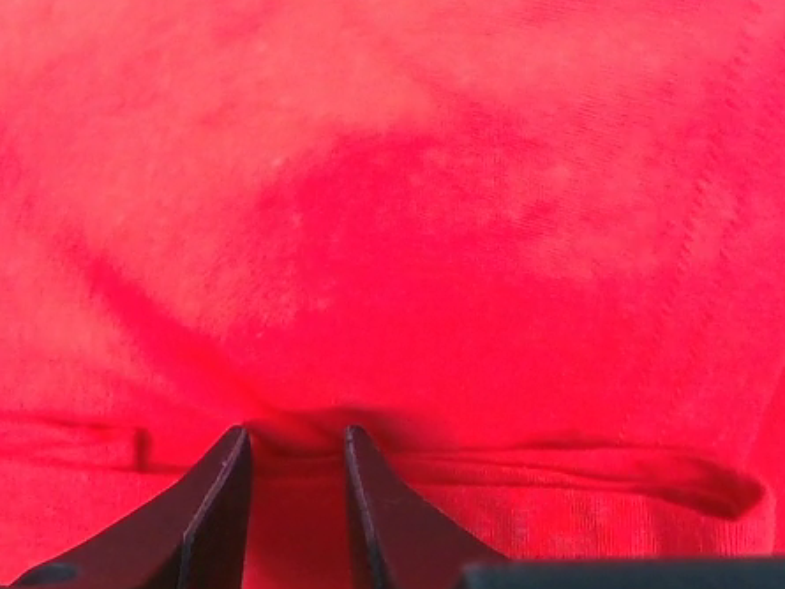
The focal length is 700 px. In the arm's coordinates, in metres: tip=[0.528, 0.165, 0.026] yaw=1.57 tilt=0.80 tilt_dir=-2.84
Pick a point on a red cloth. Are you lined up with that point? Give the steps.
Red cloth: pixel (491, 196)
Spot straight below the gripper: (297, 439)
Offset right in the image ≈ 0.041 m
Offset up in the image ≈ 0.051 m
Image right, in the arm's axes = (cos(yaw), sin(yaw)) = (cos(1.57), sin(1.57)) = (0.001, 1.000)
Image up, in the arm's axes = (-sin(yaw), cos(yaw)) = (-1.000, 0.001)
Move = offset right × image right + offset up × image up = 0.041 × (0.001, 1.000) + 0.051 × (-1.000, 0.001) = (-0.051, 0.041) m
Target = tip + move = (0.528, 0.165) + (-0.051, 0.041) = (0.477, 0.206) m
Length of the move = √((-0.051)² + 0.041²) = 0.065 m
Lined up (within 0.02 m)? 0.065 ≥ 0.02, so no
